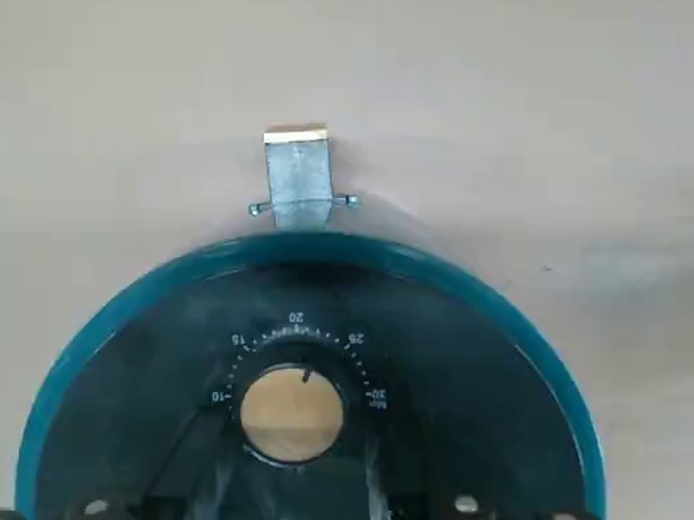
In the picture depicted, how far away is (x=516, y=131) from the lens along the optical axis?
41.6cm

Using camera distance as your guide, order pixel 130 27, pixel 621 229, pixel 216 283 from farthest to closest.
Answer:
1. pixel 621 229
2. pixel 130 27
3. pixel 216 283

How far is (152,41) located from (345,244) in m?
0.323

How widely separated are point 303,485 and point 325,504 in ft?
0.034

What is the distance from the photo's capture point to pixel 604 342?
443 mm

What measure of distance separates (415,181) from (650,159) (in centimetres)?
18.8

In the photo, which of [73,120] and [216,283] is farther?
[73,120]

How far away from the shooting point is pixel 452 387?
0.174m

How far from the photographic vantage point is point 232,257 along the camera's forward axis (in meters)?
0.168

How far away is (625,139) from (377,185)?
0.657 feet

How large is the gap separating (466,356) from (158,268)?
0.107m

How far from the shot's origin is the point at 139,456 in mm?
175

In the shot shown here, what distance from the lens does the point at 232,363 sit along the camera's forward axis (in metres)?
0.171

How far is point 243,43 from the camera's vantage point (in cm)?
40.3

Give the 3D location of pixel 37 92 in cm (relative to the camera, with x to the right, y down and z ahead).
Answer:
(-24.6, -13.3, 40.6)

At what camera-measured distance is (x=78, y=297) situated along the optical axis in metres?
0.431

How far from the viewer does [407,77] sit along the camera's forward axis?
1.341 ft

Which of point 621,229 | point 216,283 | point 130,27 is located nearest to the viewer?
point 216,283

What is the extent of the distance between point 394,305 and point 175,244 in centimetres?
30.1

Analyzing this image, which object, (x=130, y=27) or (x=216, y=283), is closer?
(x=216, y=283)

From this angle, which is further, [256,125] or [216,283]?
[256,125]

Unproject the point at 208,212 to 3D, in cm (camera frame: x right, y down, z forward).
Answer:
(-11.3, -3.9, 42.2)

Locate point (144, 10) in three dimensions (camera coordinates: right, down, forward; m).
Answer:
(-0.156, -0.193, 0.398)
